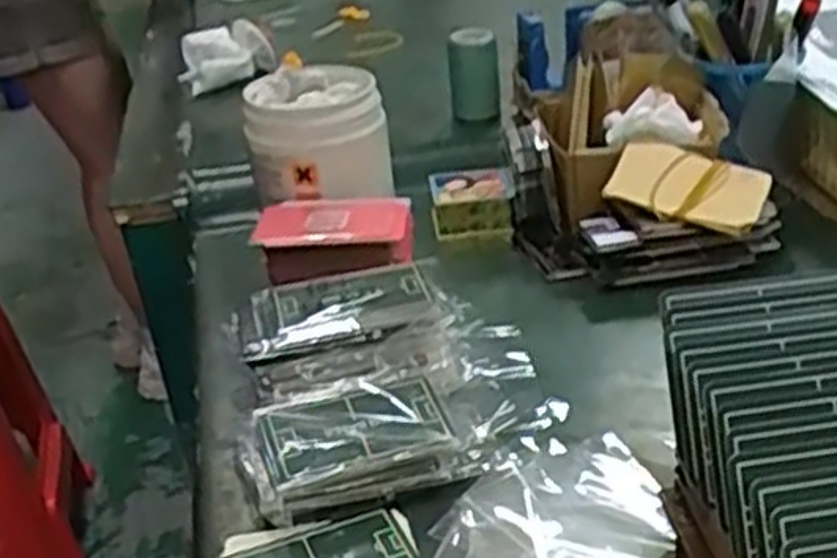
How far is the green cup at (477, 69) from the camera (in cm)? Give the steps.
Edges: (470, 26), (478, 123)
Physical size: about 8.1 cm
Size in the image = sqrt((478 - 470)^2 + (123 - 26)^2) = 97 px
Focal length: about 1040 px
Distance = focal length * physical size / size in the image = 1040 * 8.1 / 97 = 86.8 cm
